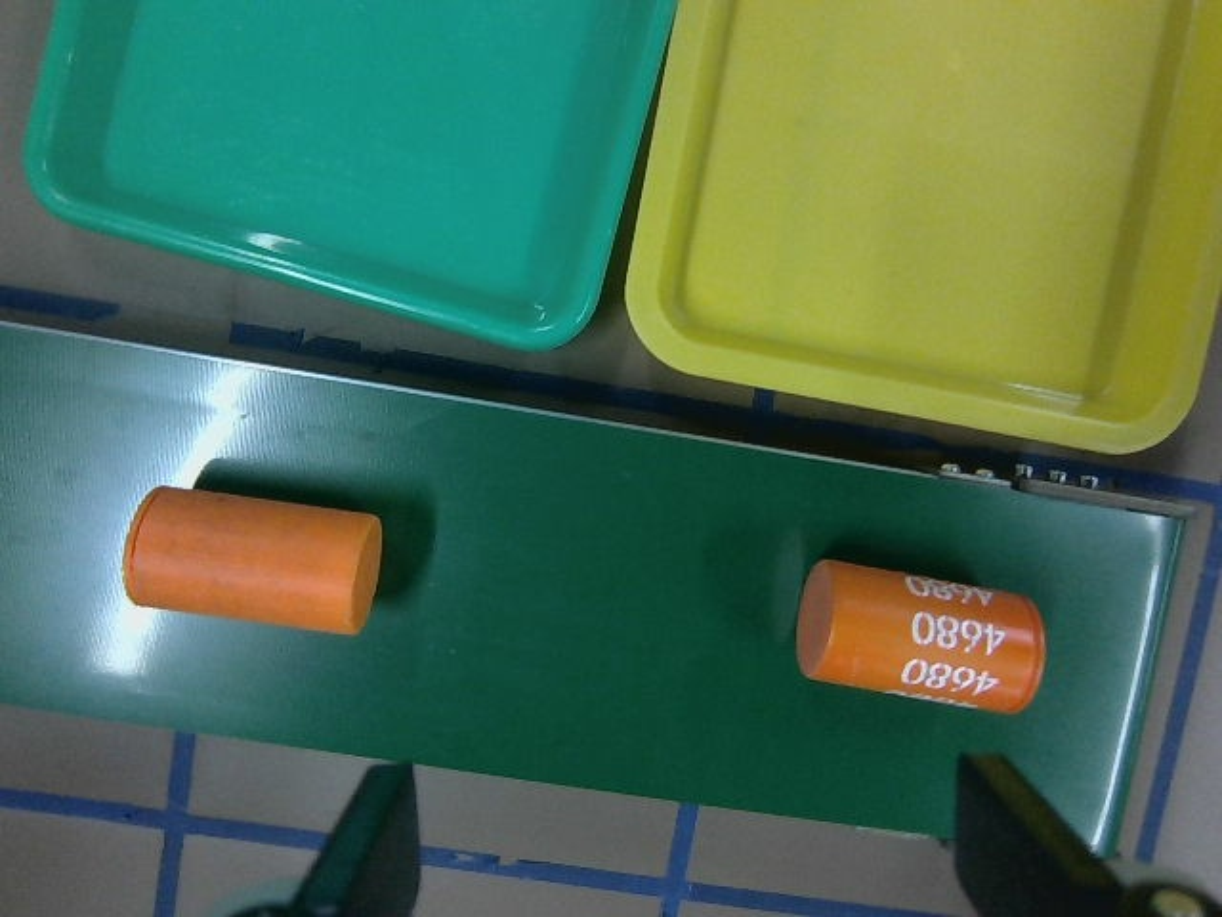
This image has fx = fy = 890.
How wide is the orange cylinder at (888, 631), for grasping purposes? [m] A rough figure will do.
approx. 0.04 m
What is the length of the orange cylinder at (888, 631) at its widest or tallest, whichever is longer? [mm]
approx. 88 mm
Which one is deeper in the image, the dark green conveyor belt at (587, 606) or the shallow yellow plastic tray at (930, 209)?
the shallow yellow plastic tray
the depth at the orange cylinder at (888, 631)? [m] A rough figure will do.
approx. 0.32 m
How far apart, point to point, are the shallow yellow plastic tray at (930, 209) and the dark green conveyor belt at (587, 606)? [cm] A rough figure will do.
approx. 24 cm
